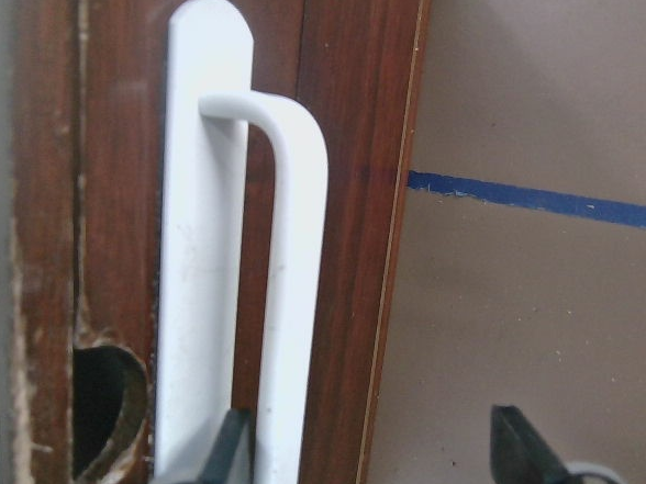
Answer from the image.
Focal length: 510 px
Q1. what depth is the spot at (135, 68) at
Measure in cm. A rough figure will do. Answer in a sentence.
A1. It's roughly 11 cm from the lens.

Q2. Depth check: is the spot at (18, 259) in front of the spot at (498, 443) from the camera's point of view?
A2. yep

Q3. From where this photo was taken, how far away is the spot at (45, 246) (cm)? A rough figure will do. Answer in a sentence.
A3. The camera is 10 cm from the spot at (45, 246).

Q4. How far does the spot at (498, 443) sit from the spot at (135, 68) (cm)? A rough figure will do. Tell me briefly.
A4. Around 13 cm, point to point.

